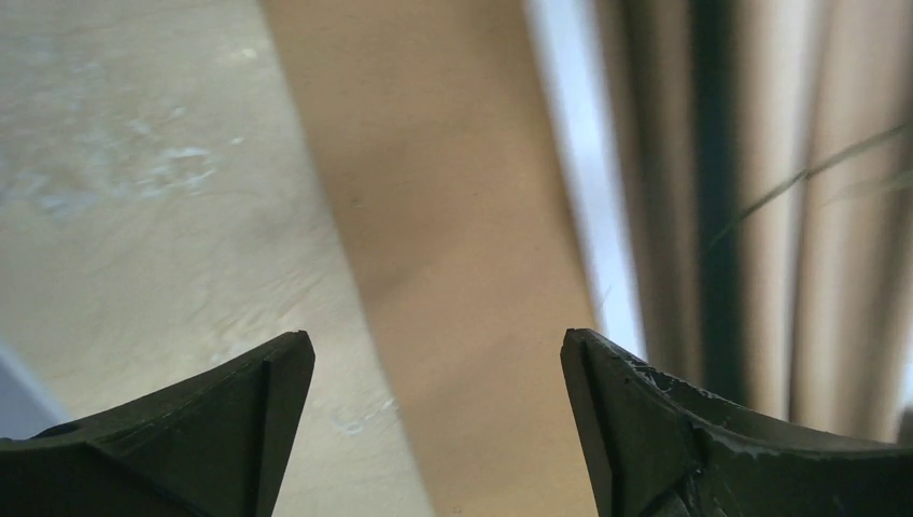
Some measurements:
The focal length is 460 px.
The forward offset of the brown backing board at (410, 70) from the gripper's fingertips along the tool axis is 110 mm.
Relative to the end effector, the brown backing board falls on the left.
